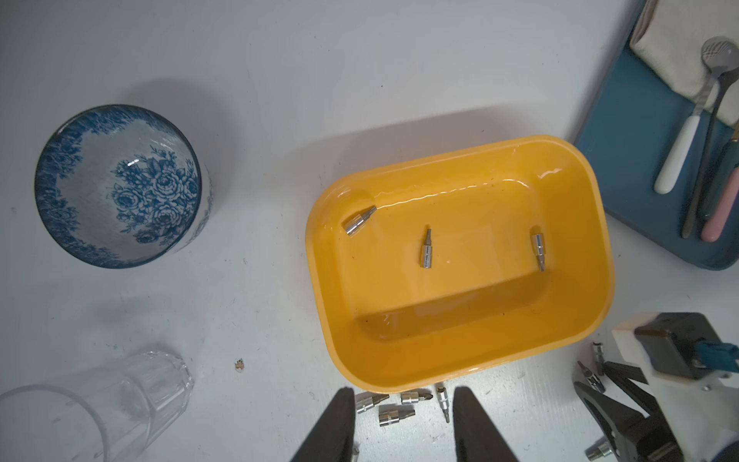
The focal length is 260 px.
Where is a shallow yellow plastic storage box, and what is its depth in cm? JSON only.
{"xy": [480, 224], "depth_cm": 27.7}
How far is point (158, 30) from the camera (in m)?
0.26
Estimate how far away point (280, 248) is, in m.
0.26
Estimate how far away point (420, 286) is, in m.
0.27
